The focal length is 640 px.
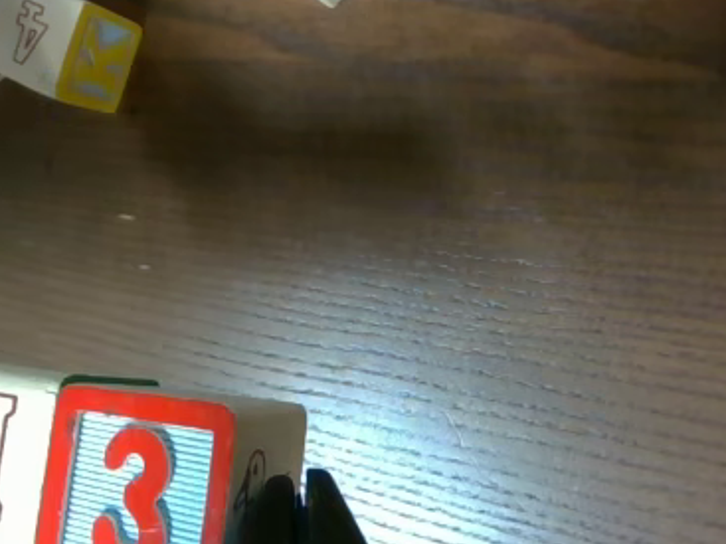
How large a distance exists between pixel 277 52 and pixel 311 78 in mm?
13

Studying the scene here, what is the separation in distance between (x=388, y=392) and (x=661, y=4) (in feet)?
0.397

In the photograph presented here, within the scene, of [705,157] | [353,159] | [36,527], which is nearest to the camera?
[36,527]

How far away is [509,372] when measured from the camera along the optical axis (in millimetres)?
182

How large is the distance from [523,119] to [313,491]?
0.124m

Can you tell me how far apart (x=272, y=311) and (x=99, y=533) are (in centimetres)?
11.7

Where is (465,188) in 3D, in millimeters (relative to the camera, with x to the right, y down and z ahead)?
(27, -23, 180)

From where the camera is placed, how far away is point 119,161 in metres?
0.207

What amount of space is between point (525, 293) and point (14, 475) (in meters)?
0.133

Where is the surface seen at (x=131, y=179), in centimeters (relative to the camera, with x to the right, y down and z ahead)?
(-7.7, -3.1, 20.6)

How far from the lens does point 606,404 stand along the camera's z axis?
0.176m

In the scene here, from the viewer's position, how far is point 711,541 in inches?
6.80

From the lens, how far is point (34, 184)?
0.712 ft

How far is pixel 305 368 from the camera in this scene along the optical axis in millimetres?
197

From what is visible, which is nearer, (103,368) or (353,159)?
(353,159)

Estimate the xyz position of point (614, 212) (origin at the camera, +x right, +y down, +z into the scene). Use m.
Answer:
(0.063, -0.015, 0.172)

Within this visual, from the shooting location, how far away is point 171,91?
200 mm

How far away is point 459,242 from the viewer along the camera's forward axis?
18.2 cm

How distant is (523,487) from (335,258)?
8.3 cm

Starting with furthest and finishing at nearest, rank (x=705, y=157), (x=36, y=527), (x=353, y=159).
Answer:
(x=353, y=159) > (x=705, y=157) > (x=36, y=527)

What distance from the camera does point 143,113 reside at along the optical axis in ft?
0.667

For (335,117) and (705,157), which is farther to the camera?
(335,117)

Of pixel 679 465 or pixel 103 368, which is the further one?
pixel 103 368
